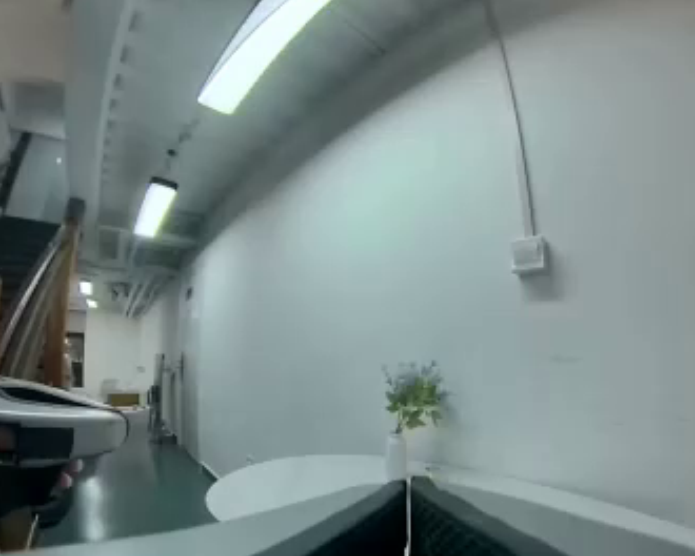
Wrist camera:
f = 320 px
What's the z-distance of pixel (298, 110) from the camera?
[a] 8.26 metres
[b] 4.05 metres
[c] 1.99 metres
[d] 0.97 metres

[c]

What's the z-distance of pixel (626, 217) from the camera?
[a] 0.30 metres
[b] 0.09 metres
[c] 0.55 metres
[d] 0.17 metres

[c]

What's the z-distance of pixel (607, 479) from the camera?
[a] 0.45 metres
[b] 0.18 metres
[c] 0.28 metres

[a]

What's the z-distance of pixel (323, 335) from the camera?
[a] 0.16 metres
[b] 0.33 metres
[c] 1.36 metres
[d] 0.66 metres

[c]

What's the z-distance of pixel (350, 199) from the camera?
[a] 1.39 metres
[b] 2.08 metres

[a]

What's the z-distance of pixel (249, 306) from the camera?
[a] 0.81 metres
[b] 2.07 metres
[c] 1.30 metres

[b]

